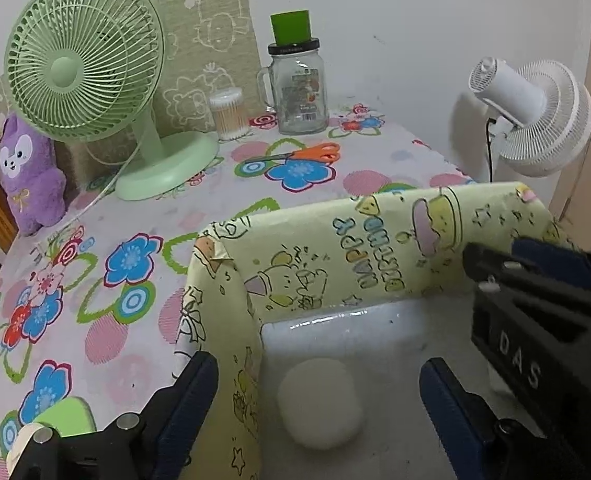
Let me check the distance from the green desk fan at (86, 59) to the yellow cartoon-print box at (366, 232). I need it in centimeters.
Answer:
~32.2 centimeters.
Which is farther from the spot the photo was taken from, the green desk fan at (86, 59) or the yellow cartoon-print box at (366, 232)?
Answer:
The green desk fan.
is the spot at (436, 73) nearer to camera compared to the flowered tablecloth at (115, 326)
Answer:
No.
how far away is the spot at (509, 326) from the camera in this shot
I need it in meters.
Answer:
~0.066 meters.
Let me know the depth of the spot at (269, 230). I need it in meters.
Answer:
~0.163 meters.
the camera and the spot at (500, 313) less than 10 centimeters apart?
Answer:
Yes.
